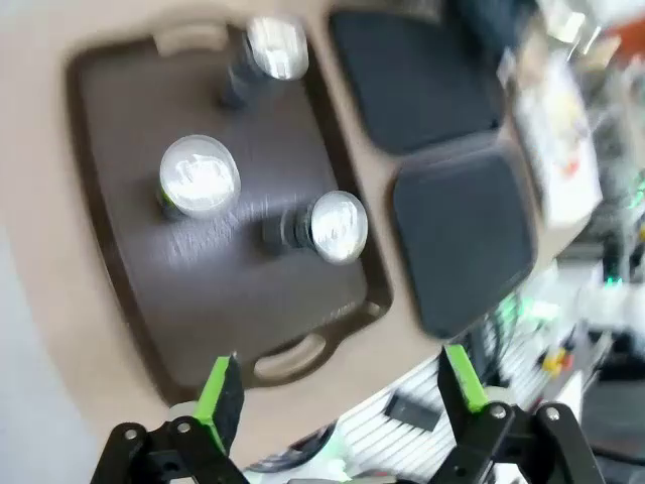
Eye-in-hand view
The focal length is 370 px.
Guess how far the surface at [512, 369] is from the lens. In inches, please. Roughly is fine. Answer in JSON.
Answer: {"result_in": 34}
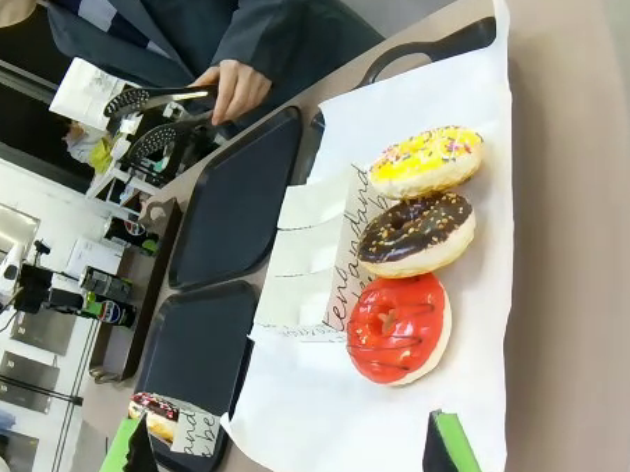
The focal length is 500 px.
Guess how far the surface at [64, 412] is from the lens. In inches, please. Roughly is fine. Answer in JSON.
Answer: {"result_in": 152}
